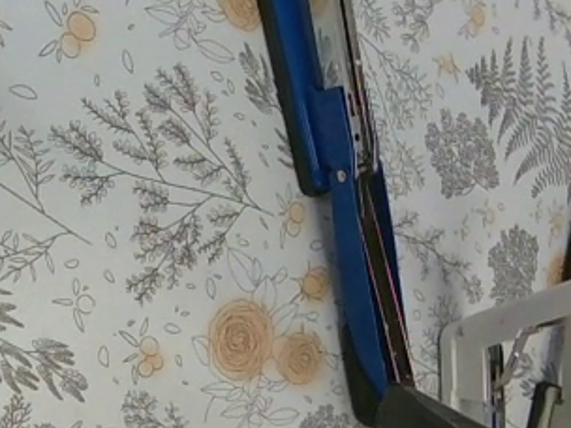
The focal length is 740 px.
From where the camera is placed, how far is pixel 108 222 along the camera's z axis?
30.7 centimetres

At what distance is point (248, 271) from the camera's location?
1.169 feet

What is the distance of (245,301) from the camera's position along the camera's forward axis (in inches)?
13.94

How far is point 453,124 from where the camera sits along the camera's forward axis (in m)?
0.468

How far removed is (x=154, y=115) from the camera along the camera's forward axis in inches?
12.82

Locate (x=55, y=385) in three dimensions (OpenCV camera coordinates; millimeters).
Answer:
(-93, 69, 285)

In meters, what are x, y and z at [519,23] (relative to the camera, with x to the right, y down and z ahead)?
(0.147, -0.120, 0.518)

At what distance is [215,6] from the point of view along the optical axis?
1.152 feet

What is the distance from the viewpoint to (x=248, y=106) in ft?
1.186

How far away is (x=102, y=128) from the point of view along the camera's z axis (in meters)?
0.308

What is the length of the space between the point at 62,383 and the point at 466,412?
256mm

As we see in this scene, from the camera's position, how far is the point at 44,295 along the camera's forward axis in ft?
0.935

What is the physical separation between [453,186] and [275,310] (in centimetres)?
15.7

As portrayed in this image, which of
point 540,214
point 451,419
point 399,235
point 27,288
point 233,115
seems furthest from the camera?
point 540,214

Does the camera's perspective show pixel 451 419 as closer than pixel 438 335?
Yes

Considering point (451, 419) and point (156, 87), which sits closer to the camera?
point (451, 419)

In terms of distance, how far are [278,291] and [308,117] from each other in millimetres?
86

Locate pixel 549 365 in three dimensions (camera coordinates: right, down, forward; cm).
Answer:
(18.2, 10.6, 53.2)

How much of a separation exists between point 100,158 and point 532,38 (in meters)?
0.334

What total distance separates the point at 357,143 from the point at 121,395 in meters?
0.165

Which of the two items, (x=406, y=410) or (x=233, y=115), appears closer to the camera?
(x=406, y=410)

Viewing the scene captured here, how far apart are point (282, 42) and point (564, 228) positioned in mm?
282

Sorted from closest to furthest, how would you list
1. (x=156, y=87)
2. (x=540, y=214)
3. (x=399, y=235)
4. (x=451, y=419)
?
(x=451, y=419) < (x=156, y=87) < (x=399, y=235) < (x=540, y=214)
